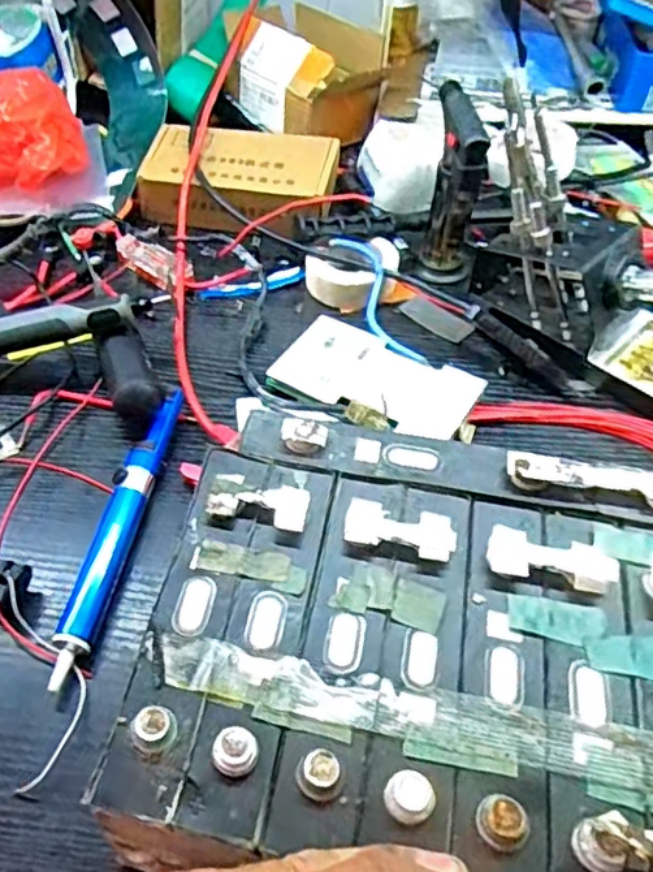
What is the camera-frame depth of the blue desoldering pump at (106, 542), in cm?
40.6
